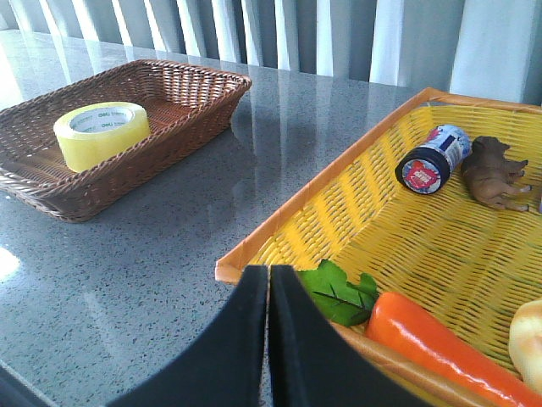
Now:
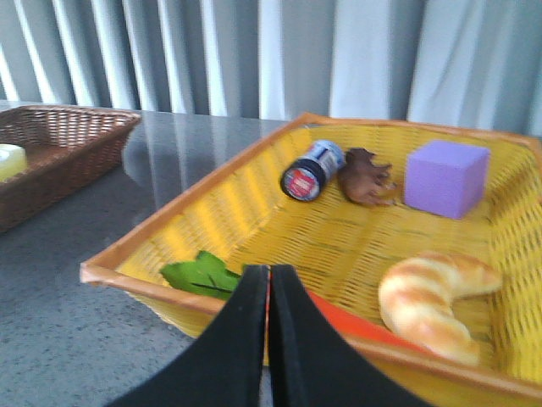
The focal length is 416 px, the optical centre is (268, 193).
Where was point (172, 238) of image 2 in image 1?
[291, 235]
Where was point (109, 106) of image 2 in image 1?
[216, 57]
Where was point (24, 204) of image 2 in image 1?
[148, 167]
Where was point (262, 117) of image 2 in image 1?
[372, 80]
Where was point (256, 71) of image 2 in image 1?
[371, 28]
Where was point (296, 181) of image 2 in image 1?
[416, 172]
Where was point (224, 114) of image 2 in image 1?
[331, 73]
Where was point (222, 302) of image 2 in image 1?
[355, 331]
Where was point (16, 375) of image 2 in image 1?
[149, 341]
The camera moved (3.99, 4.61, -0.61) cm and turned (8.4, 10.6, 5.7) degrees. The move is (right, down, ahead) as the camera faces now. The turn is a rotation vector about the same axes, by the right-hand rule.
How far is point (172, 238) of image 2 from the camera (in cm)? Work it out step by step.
Same point in image 1: (291, 235)
Lens distortion: small
With the camera's turn undone = (291, 235) rotated by (-8.4, -10.6, -5.7) degrees = (221, 300)
Parallax in y = 300 - 238 = 62 px
Pixels from centre = 300 - 193 = 107 px
Depth = (focal length · move down - pixels from centre · move ahead) / parallax = (416 · 4.61 - 107 · (-0.61)) / 62 = (1917.76 - (-65.27)) / 62 = 1983.03 / 62 = 32.0 cm
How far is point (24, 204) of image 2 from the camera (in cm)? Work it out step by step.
Same point in image 1: (148, 167)
Lens distortion: small
With the camera's turn undone = (148, 167) rotated by (-8.4, -10.6, -5.7) degrees = (59, 246)
Parallax in y = 246 - 204 = 42 px
Pixels from centre = 246 - 193 = 53 px
Depth = (focal length · move down - pixels from centre · move ahead) / parallax = (416 · 4.61 - 53 · (-0.61)) / 42 = (1917.76 - (-32.33)) / 42 = 1950.09 / 42 = 46.4 cm
